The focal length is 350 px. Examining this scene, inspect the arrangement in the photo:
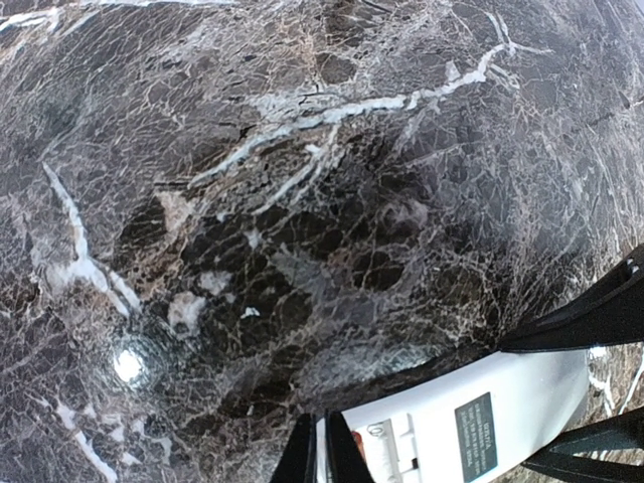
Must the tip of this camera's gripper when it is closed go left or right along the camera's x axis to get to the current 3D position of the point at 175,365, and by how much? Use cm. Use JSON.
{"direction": "left", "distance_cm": 5.0}

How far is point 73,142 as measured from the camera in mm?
108

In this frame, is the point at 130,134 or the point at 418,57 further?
the point at 418,57

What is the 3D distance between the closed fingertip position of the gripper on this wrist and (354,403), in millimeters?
29

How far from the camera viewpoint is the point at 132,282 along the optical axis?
4.26 inches

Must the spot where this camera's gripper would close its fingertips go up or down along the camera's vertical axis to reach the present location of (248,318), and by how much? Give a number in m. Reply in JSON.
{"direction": "up", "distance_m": 0.028}

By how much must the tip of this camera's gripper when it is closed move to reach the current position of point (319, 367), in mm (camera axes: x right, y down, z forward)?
(0, -10, 25)

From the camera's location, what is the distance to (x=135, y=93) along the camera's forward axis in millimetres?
115

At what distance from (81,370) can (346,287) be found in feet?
0.340

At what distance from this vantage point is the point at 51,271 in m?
0.102

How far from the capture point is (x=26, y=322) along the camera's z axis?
0.098 m

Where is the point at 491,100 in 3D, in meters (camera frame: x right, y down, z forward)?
(0.088, -0.071, 0.146)

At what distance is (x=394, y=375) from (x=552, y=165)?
0.135 m

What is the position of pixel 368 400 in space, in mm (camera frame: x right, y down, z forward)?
(21, 59, 119)

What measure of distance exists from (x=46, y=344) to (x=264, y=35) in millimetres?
151

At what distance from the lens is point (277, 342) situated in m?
0.115

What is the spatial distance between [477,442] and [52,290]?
0.551 ft

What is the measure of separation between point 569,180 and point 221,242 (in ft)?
0.585

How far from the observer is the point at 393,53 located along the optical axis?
0.138 m

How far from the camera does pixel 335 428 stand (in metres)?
0.080

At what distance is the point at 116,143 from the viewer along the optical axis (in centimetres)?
11.2

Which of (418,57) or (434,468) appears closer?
(434,468)

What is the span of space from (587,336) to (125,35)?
8.34 inches

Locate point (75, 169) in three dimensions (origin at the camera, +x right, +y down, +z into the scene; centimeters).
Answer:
(-9.0, -2.8, 10.8)

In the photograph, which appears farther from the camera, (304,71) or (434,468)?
(304,71)
